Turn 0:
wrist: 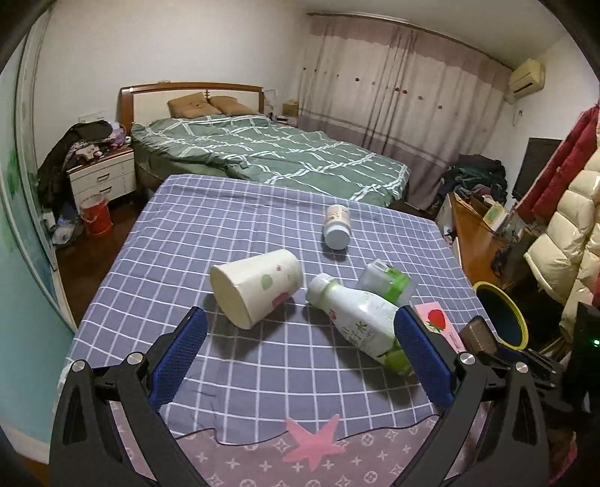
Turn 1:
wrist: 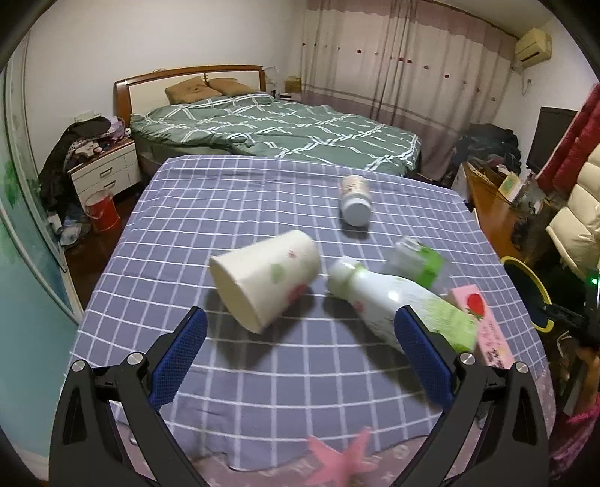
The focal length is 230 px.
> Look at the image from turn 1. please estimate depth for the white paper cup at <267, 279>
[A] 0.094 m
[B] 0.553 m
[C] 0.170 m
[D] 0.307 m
[C]
